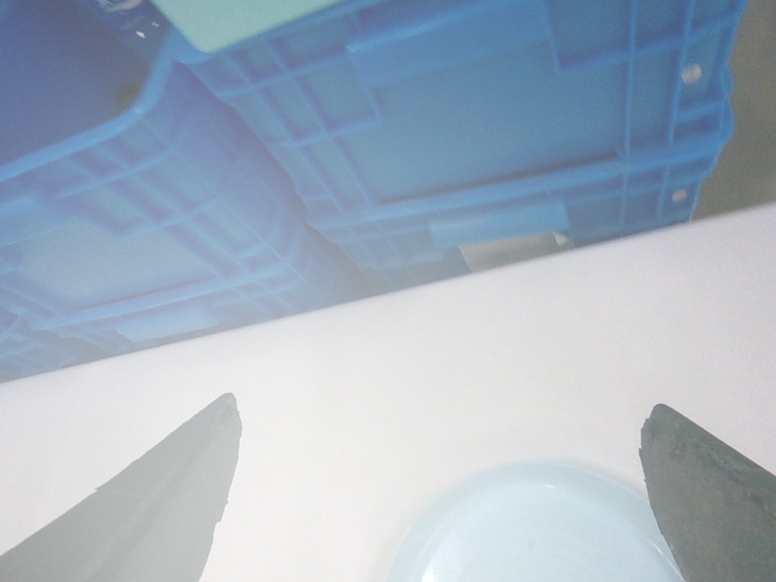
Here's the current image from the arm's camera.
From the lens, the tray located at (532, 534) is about 28.2 centimeters away.
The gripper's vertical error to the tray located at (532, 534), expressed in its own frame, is 18.7 centimeters down.
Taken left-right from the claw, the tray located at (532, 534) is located 7.0 centimeters to the right.
